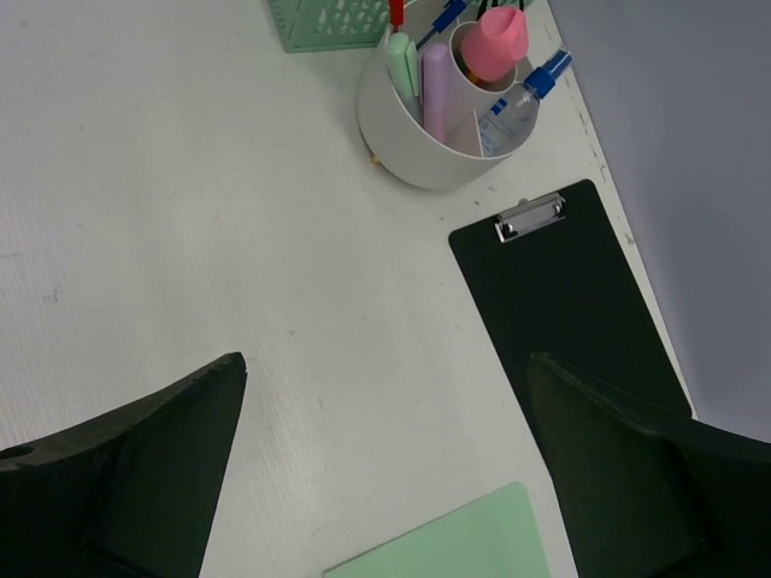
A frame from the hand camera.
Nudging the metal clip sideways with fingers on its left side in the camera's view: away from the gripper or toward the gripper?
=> Away from the gripper.
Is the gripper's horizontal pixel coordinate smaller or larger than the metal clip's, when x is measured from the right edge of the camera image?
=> Larger.
